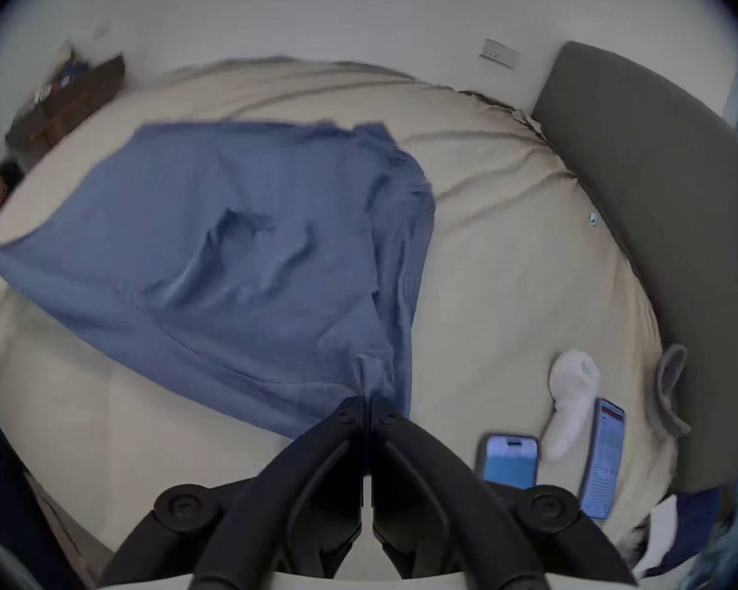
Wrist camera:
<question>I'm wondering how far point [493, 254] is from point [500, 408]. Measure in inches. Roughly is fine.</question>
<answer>approx. 8 in</answer>
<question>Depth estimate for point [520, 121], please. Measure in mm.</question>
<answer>approx. 843 mm</answer>
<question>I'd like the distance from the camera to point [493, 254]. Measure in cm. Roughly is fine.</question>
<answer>approx. 33 cm</answer>
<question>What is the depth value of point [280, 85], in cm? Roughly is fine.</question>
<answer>approx. 56 cm</answer>
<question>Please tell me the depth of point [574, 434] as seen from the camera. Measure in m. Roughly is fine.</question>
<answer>approx. 0.19 m</answer>
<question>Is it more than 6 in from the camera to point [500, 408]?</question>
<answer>yes</answer>
